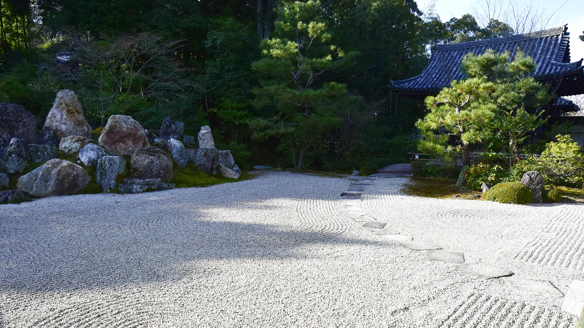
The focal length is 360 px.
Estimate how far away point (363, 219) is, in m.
4.855
